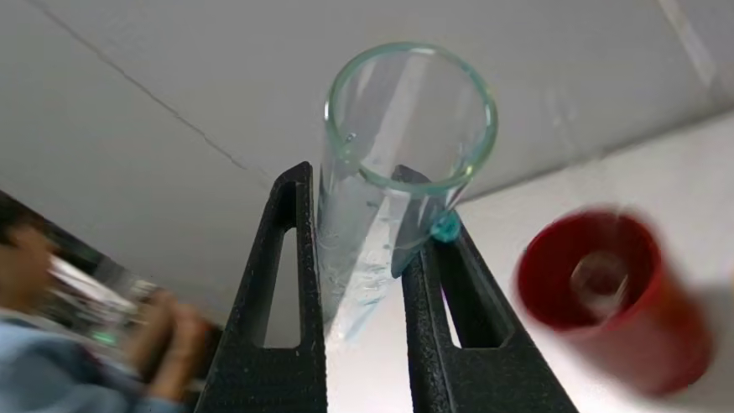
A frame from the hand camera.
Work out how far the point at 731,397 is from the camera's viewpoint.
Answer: 0.315 metres
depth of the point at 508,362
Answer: 0.081 metres
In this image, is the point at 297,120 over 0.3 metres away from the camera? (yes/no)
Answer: Yes
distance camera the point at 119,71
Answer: 0.522 metres
